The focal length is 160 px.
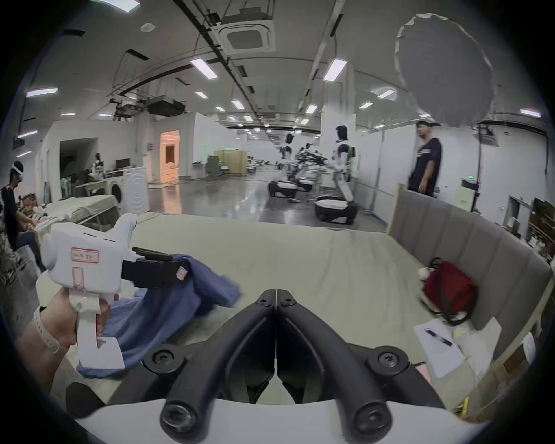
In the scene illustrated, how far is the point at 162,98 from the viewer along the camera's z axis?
3.806 metres

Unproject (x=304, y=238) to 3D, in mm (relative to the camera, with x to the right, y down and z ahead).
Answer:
(151, 91, 914)

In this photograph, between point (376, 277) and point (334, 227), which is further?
point (334, 227)

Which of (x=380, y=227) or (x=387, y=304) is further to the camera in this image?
(x=380, y=227)

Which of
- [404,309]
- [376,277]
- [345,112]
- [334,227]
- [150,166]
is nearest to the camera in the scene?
[404,309]

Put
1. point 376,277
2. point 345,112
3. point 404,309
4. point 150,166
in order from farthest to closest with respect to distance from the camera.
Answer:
1. point 150,166
2. point 345,112
3. point 376,277
4. point 404,309

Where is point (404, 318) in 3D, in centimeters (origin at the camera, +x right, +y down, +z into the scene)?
(41.2, 31.2, 36.6)

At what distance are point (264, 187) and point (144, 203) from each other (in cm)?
372.5

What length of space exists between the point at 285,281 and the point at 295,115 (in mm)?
8268

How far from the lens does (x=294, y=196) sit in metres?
3.802

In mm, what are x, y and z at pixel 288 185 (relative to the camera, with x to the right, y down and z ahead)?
(269, -872, 3788)

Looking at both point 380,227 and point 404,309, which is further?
point 380,227

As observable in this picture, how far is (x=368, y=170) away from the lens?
321.0 centimetres

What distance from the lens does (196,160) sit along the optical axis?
6183mm

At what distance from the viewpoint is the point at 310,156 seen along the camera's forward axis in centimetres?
239.5

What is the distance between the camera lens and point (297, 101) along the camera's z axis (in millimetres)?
6513

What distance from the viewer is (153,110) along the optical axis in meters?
4.195

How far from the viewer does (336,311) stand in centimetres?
43.0

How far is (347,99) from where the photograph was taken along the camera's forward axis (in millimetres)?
4415

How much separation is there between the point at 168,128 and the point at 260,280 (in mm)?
8104

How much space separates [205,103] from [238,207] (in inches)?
262.55

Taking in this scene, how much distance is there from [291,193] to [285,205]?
0.577 metres

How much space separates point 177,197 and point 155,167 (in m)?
4.281
